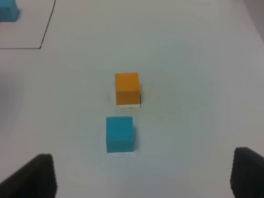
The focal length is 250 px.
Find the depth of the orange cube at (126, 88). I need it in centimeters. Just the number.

41.3

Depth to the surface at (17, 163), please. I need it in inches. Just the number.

14.3

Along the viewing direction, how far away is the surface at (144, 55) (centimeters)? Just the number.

52.7

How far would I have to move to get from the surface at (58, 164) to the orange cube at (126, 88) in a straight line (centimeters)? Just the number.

15.6

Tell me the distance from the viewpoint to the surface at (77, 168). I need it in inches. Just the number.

14.3

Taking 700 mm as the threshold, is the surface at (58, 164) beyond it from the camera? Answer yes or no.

no

